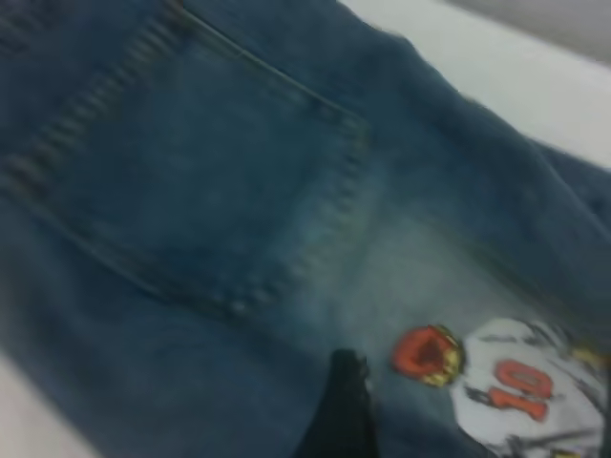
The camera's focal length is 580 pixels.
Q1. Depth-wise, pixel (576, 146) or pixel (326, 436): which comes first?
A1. pixel (326, 436)

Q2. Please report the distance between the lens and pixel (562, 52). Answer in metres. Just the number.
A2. 0.340

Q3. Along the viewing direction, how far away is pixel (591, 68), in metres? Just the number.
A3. 0.333

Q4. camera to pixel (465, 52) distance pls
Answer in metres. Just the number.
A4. 0.346

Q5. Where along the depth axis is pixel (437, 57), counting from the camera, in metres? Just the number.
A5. 0.343

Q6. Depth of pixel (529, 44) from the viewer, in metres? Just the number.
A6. 0.343

